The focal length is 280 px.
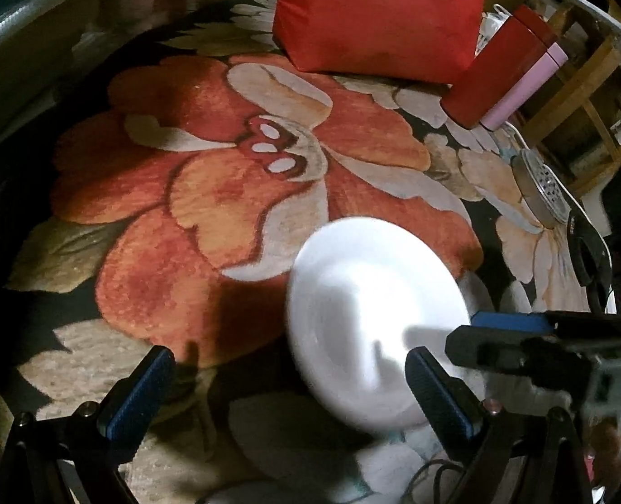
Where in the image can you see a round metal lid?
[541,185]

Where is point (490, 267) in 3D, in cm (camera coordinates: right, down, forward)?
(18.4, 1.3, 24.2)

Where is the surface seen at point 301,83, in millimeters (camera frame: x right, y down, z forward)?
(-7, -177, 256)

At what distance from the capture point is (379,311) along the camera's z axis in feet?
0.539

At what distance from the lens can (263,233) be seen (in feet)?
0.584

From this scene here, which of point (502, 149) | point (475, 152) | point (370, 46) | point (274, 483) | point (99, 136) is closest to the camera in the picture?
point (274, 483)

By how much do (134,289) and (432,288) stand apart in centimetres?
17.9

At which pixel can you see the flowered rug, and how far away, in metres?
(222, 180), 0.183 metres

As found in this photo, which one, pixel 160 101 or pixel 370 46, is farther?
pixel 370 46

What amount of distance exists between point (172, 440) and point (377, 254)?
16.1 cm

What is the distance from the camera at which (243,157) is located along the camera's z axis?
19.6 centimetres

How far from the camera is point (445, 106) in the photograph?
1.104 ft

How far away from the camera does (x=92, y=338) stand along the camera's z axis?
0.119 meters

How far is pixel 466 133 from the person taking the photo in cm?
33.9

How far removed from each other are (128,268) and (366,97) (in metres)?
0.290

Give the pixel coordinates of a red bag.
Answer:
(379,17)

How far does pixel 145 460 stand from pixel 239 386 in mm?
76

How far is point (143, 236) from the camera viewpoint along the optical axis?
0.497 ft

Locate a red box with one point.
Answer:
[498, 68]

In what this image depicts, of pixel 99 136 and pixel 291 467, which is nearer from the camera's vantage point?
pixel 291 467

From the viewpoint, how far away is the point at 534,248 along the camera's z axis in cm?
29.7

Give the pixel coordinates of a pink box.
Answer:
(526, 90)

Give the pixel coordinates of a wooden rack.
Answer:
(588, 103)
